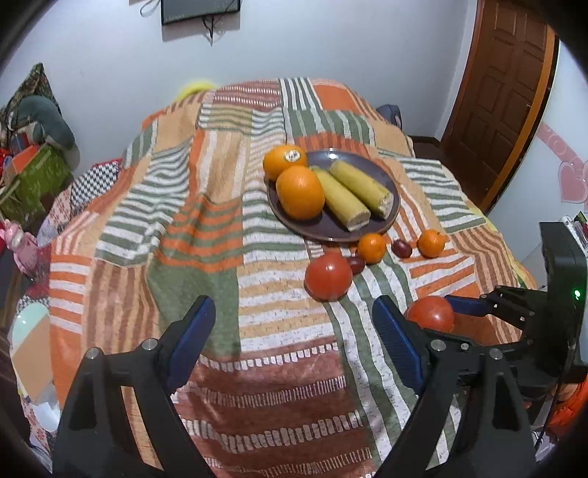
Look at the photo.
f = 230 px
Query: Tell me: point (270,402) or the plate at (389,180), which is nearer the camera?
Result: Point (270,402) is the nearer one.
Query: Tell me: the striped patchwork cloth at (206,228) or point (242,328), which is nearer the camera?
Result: Point (242,328) is the nearer one.
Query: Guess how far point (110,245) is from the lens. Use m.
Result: About 0.220 meters from the camera.
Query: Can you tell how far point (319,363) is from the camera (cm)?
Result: Depth: 17.4 centimeters.
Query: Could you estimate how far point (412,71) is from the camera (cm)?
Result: About 120.5 centimeters.
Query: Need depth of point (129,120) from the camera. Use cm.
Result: I'd say 91.7 centimeters.
